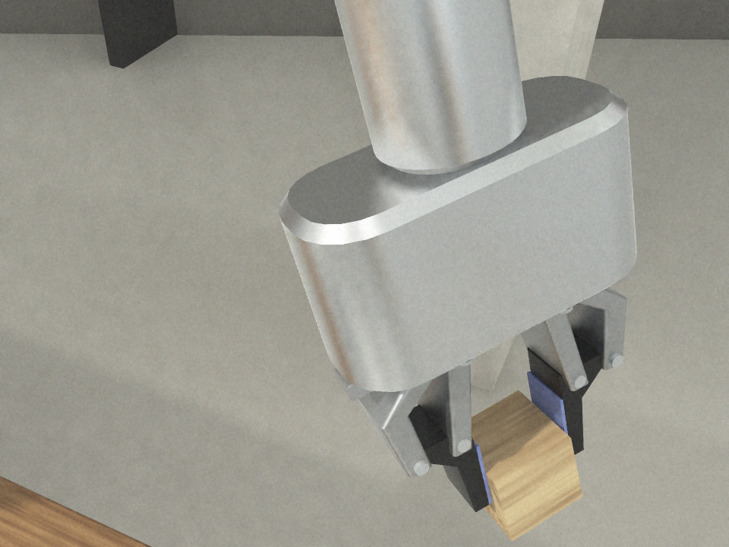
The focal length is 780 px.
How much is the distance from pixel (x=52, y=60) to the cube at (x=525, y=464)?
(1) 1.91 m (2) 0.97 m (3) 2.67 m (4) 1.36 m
3
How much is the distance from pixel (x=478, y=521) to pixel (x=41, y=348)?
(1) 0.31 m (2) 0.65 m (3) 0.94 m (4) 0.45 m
3
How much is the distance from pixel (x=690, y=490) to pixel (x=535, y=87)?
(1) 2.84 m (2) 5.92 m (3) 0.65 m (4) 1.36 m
4
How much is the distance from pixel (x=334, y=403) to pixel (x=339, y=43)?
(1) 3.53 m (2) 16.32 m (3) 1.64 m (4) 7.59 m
3
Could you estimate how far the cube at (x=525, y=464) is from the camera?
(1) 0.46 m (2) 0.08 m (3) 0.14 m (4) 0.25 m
4
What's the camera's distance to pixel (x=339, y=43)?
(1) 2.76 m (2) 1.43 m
1
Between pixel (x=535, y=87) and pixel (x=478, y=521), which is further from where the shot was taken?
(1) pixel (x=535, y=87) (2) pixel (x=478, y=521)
2
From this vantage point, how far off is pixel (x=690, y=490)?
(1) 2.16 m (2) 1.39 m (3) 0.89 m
2
